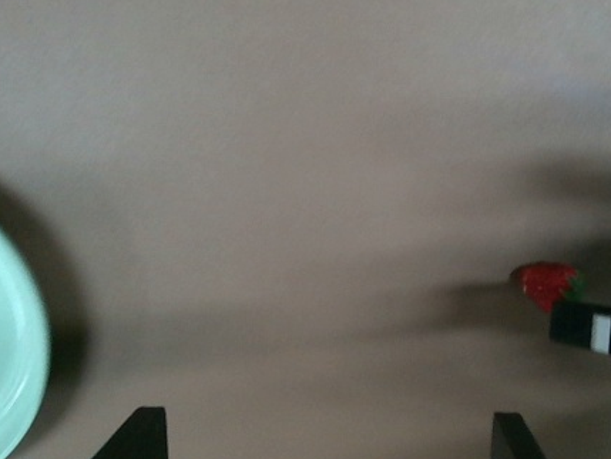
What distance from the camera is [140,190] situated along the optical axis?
318 mm

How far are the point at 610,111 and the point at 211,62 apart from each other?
8.93 inches

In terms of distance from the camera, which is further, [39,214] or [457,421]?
[457,421]

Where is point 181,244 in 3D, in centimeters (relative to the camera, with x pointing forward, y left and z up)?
(32.4, 7.0, -0.9)

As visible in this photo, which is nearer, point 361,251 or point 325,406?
point 361,251

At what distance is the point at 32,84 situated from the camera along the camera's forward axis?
12.10 inches

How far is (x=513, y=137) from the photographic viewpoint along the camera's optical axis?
30.7 centimetres

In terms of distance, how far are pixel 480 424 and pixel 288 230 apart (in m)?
0.176

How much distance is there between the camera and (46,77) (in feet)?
1.005

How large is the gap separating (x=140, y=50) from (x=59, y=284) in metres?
0.139

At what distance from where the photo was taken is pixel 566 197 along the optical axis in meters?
0.313

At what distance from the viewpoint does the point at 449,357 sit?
335mm

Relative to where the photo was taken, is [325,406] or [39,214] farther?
[325,406]

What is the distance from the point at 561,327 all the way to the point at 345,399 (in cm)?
15.5

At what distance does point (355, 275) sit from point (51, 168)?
17.8 cm

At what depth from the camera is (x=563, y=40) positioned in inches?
11.62

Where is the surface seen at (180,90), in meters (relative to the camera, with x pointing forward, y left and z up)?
(0.306, 0.067, 0.075)

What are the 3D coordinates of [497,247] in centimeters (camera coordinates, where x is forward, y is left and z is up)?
(32.0, -11.5, -1.1)

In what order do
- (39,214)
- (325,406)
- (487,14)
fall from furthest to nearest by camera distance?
1. (325,406)
2. (39,214)
3. (487,14)

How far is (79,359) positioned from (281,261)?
0.436 feet

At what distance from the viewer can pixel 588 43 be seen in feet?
0.968

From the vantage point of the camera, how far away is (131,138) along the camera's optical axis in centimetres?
31.2

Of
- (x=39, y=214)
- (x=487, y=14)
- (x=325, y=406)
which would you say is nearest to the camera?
(x=487, y=14)
